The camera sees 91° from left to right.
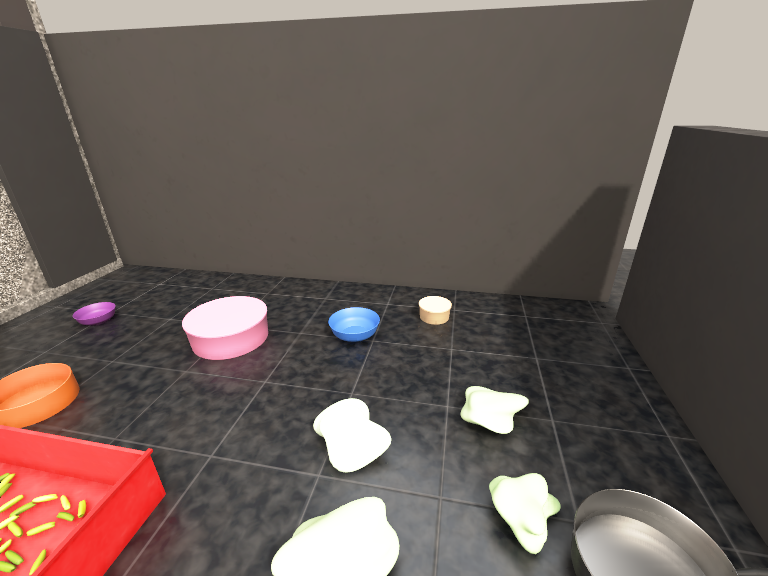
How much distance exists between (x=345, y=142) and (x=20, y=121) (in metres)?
1.67

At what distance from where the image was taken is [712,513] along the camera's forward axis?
101.2cm

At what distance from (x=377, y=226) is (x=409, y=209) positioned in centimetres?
20.9

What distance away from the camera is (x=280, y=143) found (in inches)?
80.69

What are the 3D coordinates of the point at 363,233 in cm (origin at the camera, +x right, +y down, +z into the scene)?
(-11.8, -31.4, 218.1)

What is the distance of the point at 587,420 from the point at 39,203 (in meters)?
2.84

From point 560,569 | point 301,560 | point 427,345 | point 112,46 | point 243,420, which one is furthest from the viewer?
point 112,46

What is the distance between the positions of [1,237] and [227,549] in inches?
81.25

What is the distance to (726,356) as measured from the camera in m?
1.12

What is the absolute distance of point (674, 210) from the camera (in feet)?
4.79

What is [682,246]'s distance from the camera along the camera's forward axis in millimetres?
1390

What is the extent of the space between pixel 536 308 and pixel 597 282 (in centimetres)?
36.3

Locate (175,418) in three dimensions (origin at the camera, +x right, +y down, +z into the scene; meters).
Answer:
(-0.739, 0.463, 1.340)

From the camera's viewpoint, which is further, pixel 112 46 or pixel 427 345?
pixel 112 46

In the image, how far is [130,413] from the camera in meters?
1.36

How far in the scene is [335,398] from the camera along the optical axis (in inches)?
55.96

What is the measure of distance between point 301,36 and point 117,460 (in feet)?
6.14

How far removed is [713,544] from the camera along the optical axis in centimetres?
86.2

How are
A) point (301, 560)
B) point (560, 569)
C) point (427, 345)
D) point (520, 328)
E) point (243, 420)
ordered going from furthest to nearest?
point (520, 328), point (427, 345), point (243, 420), point (560, 569), point (301, 560)

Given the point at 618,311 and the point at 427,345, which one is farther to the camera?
the point at 618,311

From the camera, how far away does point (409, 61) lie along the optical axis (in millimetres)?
1760

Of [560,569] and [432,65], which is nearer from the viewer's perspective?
[560,569]

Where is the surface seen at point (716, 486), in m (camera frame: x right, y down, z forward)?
(0.952, 0.568, 1.082)
